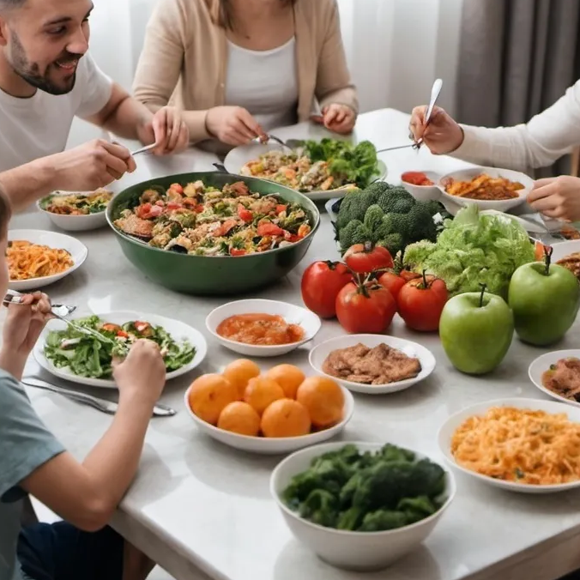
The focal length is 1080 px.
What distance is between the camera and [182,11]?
3.01 meters

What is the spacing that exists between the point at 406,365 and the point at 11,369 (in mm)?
605

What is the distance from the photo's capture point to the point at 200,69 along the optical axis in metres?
3.08

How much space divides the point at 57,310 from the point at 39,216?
1.69ft

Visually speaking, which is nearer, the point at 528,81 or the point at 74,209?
the point at 74,209

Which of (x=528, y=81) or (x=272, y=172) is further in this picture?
(x=528, y=81)

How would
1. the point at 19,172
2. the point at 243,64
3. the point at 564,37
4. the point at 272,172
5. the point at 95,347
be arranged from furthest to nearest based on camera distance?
the point at 564,37 → the point at 243,64 → the point at 272,172 → the point at 19,172 → the point at 95,347

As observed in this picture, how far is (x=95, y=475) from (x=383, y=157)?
155 centimetres

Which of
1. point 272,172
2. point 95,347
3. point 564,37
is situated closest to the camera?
point 95,347

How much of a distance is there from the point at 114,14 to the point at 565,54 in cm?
199

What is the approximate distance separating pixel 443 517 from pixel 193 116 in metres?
1.68

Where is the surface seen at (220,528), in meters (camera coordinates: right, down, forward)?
(-0.09, 0.29, 1.36)

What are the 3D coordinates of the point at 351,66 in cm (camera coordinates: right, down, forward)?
(24, -87, 416)

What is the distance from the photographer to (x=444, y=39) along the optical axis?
14.5 ft

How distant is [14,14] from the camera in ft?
7.47

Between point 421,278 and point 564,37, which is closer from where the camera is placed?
point 421,278

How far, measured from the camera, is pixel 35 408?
5.31 feet

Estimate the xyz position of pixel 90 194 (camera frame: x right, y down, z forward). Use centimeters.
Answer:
(-43, -21, 236)

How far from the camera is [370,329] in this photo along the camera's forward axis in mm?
1812

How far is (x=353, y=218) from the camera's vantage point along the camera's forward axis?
210 cm

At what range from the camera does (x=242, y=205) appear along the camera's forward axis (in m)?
2.18

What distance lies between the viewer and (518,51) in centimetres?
437

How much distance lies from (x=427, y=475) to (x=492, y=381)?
0.46 metres
